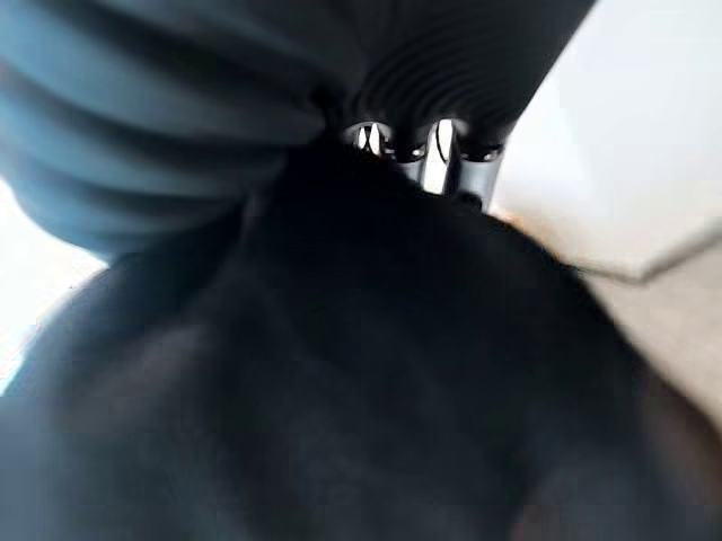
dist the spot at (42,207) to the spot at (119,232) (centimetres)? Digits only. 1.3
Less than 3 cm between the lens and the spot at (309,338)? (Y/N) N.
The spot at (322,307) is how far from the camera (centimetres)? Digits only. 6.3
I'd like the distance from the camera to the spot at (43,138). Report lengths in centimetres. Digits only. 5.0
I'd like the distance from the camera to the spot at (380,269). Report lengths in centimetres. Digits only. 6.7
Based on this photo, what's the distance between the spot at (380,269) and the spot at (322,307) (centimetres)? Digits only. 1.3
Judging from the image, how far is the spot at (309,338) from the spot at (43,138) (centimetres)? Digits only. 4.8
